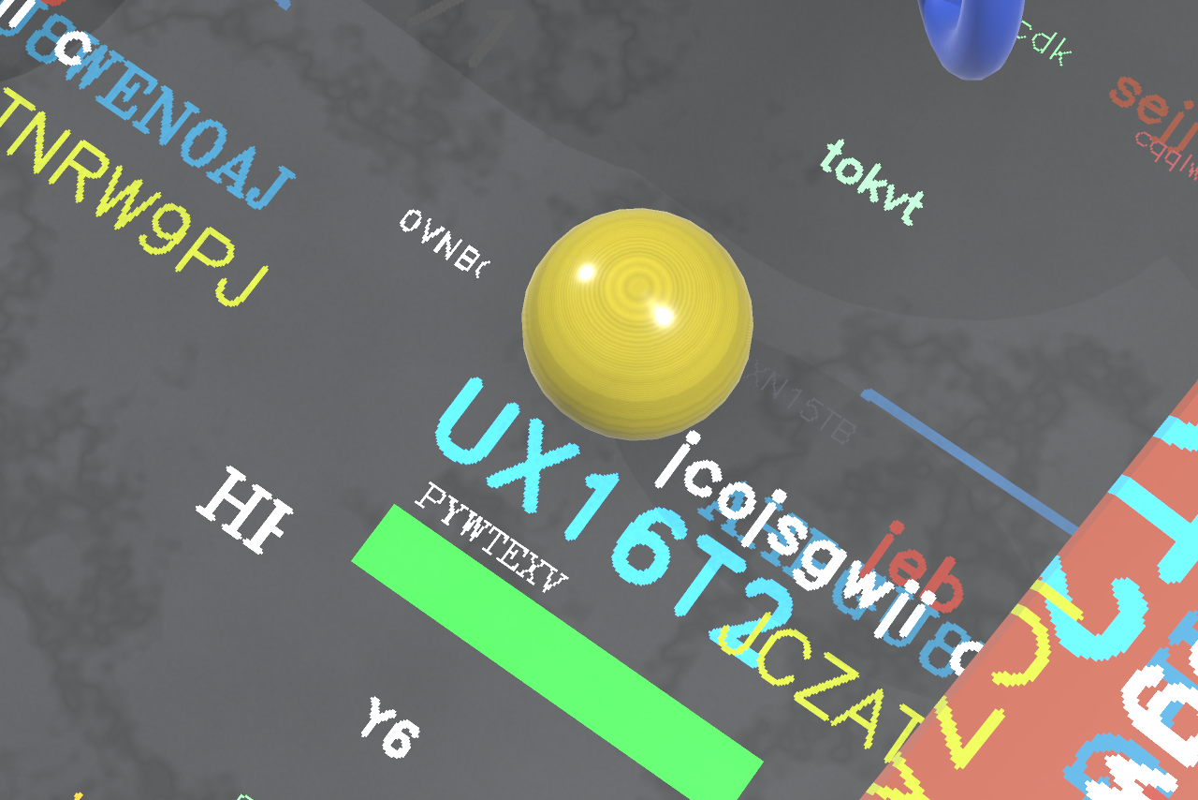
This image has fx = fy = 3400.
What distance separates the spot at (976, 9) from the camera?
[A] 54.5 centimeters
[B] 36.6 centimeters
[A] 54.5 centimeters
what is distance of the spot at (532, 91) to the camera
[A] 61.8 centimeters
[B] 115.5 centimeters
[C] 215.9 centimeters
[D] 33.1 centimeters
[A] 61.8 centimeters
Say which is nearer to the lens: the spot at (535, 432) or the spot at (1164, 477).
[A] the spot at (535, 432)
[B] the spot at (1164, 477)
[B] the spot at (1164, 477)
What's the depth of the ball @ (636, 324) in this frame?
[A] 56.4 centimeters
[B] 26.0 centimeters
[A] 56.4 centimeters
